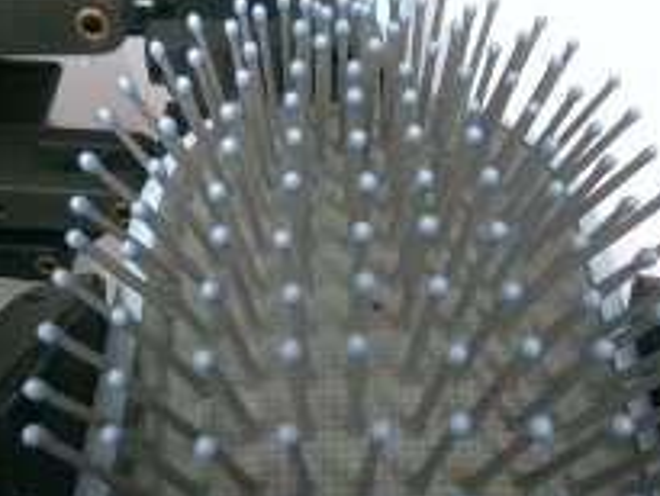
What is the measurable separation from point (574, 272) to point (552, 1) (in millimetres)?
135

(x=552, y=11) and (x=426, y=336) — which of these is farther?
(x=552, y=11)

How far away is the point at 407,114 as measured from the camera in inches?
3.34

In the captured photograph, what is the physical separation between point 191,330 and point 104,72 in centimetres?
14.1

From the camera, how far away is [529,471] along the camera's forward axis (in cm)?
7.7

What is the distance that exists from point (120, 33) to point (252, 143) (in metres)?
0.043

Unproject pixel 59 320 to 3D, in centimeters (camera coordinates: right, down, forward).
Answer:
(-3.1, 0.8, 7.8)

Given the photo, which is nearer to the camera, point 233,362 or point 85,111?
point 233,362

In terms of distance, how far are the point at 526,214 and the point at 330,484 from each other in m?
0.038

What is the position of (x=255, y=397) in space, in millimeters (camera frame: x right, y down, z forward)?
(-8, 17, 76)

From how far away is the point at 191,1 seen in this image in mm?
102

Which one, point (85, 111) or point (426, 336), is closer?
point (426, 336)

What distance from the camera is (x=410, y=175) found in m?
0.084

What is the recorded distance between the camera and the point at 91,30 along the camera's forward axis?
11.4 cm

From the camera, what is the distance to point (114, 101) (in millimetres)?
195

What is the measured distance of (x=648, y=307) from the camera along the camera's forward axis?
8.3cm

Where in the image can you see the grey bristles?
(352, 317)

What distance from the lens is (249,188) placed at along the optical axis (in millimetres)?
84
